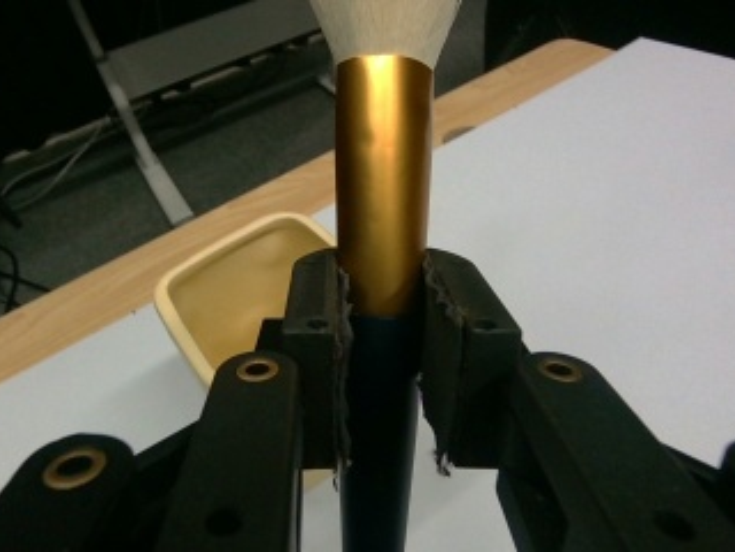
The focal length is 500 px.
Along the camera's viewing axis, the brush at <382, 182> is 3.4 in out.
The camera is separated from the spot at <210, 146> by 69.2 in.
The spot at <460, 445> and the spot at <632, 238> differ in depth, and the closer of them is the spot at <460, 445>.
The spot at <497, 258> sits 14.3 in from the camera.
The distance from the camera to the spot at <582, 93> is 20.0 in.
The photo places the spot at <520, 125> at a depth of 18.8 in.
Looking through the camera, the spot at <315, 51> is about 87.1 in away.
